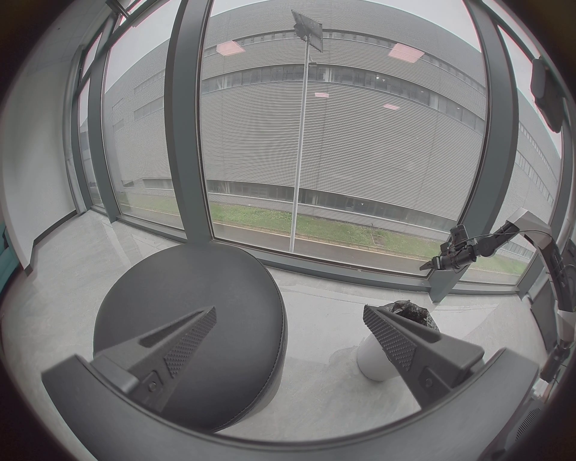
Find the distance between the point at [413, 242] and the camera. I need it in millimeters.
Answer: 656
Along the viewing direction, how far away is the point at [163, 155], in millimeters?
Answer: 668
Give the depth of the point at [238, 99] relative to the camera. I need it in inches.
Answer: 20
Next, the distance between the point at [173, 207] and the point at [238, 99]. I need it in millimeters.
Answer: 725
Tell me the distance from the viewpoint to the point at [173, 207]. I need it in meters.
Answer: 0.83
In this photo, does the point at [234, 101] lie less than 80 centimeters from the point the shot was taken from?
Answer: yes
